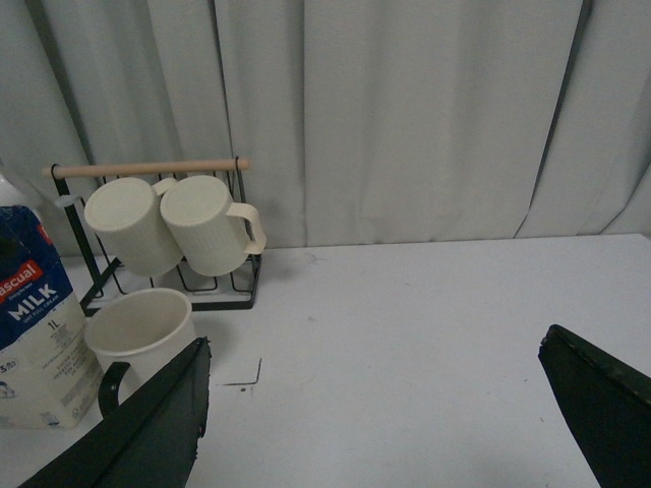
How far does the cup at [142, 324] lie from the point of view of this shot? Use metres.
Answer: It's 0.425 m away.
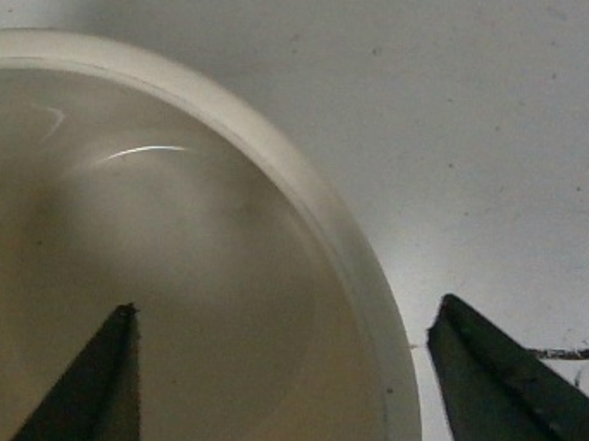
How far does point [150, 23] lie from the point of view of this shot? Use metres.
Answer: It's 0.162 m away.
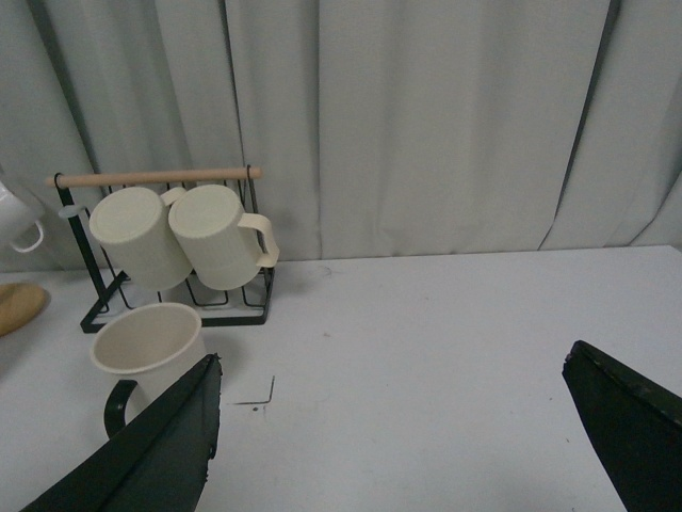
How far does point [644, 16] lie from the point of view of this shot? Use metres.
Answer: It's 0.451 m away.
